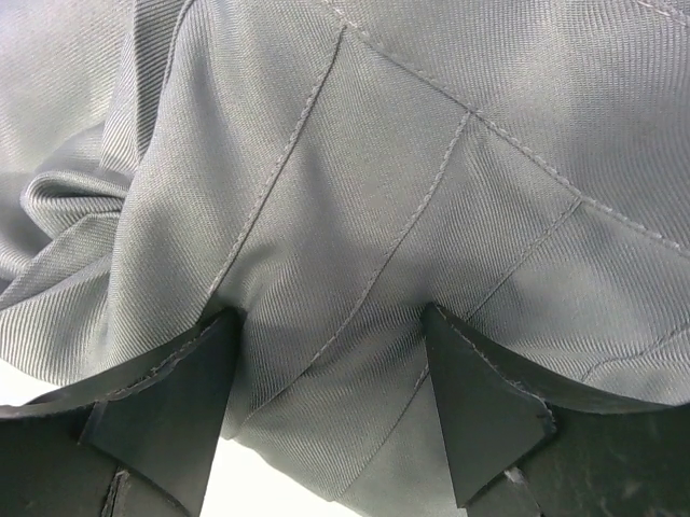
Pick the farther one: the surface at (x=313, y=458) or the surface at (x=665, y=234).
surface at (x=313, y=458)
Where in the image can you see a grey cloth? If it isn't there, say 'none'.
(x=356, y=162)
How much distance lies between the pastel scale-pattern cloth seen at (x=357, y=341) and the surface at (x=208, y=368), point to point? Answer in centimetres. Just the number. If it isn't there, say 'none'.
none
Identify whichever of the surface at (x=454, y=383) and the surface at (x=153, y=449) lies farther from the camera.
surface at (x=454, y=383)
